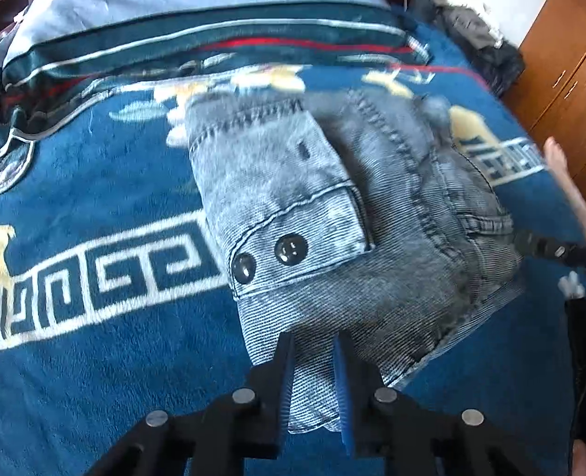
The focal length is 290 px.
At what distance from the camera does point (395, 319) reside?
12.3 centimetres

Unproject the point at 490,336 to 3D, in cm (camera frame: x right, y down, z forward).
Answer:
(15.3, 7.3, 17.4)

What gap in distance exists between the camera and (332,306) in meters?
0.124

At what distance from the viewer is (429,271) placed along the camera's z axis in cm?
13.6

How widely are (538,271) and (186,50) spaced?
0.486m

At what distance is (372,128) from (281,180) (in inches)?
2.99

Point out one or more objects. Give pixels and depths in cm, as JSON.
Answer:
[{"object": "grey denim pants", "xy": [344, 225], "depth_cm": 13.2}, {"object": "blue blanket", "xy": [83, 365], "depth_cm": 13.0}]

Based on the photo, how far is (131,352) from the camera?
142 mm

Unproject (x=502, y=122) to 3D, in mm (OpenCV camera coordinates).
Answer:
(331, -199, 346)

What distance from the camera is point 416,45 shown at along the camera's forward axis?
379 millimetres

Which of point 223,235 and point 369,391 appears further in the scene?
point 223,235

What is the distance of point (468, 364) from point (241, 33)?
438mm

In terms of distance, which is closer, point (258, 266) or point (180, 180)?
point (258, 266)

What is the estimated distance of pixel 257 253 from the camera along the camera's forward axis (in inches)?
5.30

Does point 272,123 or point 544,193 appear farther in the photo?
point 544,193

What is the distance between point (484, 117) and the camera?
1.110 ft

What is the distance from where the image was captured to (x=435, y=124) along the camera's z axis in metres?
0.198

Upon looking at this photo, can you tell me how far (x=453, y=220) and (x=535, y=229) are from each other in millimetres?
200
